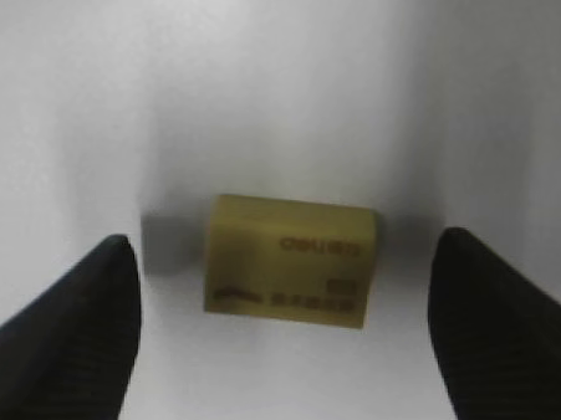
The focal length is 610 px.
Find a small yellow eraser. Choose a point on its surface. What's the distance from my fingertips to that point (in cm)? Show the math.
Where the fingertips would meet: at (286, 280), depth ≈ 12.1 cm
Small yellow eraser: at (291, 260), depth ≈ 11.4 cm
Ahead = object depth − fingertip depth = 11.4 − 12.1 = -0.7 cm
Right of the fingertips ≈ 0.1 cm
Down from the fingertips ≈ -0.5 cm
Straight-line distance = √(ahead² + right² + down²) = √((-0.7)² + 0.1² + (-0.5)²) = 0.9 cm
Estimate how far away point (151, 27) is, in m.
0.107
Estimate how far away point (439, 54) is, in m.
0.106
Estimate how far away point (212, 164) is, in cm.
11.6
